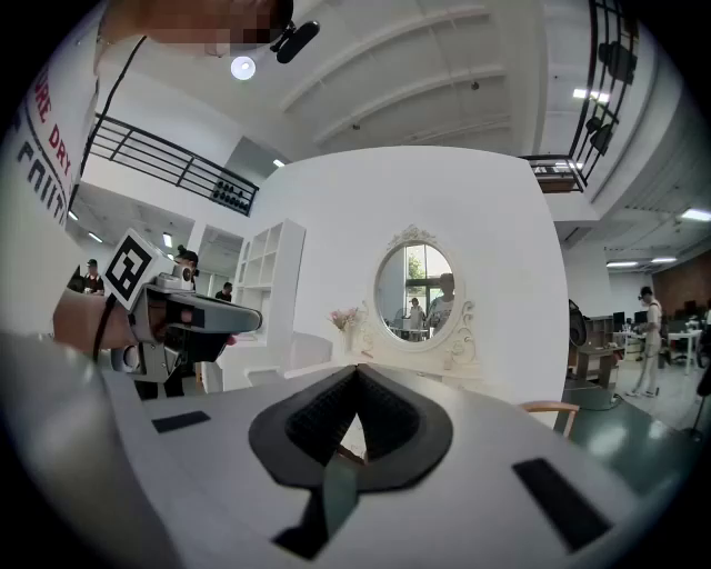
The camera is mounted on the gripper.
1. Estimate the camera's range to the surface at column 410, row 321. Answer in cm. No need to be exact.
The surface at column 410, row 321 lies at roughly 92 centimetres from the camera.
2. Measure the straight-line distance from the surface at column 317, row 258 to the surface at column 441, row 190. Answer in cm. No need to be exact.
Going straight from the surface at column 317, row 258 to the surface at column 441, row 190 covers 111 centimetres.
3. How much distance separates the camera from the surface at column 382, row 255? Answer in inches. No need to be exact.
The camera sees the surface at column 382, row 255 at a depth of 41 inches.
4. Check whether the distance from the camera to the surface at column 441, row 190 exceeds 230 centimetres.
No.
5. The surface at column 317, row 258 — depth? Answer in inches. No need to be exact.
From the viewpoint of this photo, the surface at column 317, row 258 is 58 inches away.
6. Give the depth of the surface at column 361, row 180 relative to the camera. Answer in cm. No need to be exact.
In camera coordinates, the surface at column 361, row 180 has a depth of 137 centimetres.
